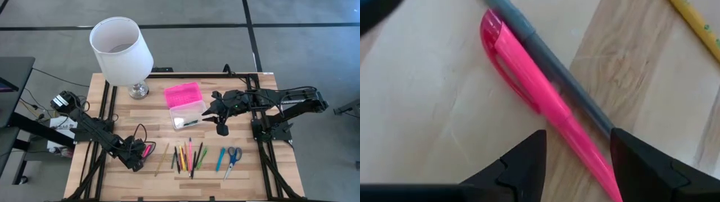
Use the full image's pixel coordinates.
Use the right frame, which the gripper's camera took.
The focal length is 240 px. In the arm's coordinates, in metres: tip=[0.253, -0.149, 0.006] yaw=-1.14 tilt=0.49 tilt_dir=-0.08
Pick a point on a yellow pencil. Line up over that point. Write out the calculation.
Yellow pencil: pixel (704, 29)
Where the gripper would land: (575, 139)
Offset right in the picture ≈ 0.080 m
Offset up in the picture ≈ 0.062 m
Picture right, in the arm's axes = (cos(yaw), sin(yaw)) = (cos(-1.14), sin(-1.14)) = (0.418, -0.909)
Picture up, in the arm's axes = (-sin(yaw), cos(yaw)) = (0.909, 0.418)
Move = offset right × picture right + offset up × picture up = 0.080 × (0.418, -0.909) + 0.062 × (0.909, 0.418) = (0.090, -0.047) m
Target = tip + move = (0.253, -0.149) + (0.090, -0.047) = (0.343, -0.196) m
Length of the move = √(0.090² + (-0.047)²) = 0.102 m
Lined up before the move (within 0.02 m)? 0.102 ≥ 0.02, so no
